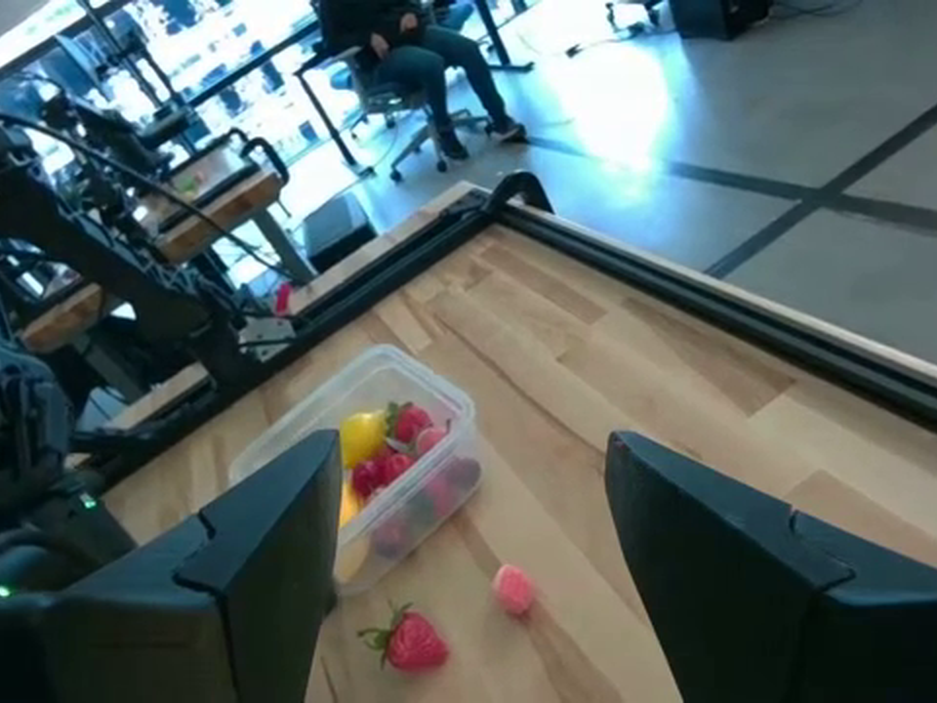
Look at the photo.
The small pink fruit @ x=514, y=586 sits 28.1 cm from the gripper's fingertips.
The red strawberry @ x=366, y=475 sits 38.3 cm from the gripper's fingertips.
